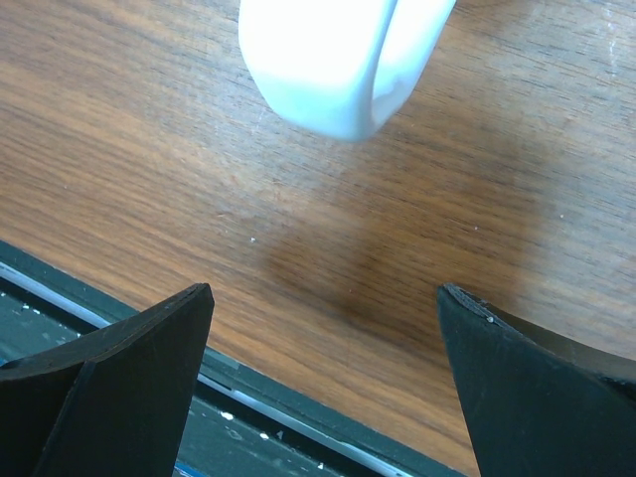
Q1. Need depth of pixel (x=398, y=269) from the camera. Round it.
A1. Its depth is about 15 cm.

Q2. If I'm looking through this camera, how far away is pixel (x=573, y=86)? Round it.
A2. Roughly 12 cm.

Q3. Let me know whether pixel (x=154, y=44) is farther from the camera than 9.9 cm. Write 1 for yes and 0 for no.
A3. 1

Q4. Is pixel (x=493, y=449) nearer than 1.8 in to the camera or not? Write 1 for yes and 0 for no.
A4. 0

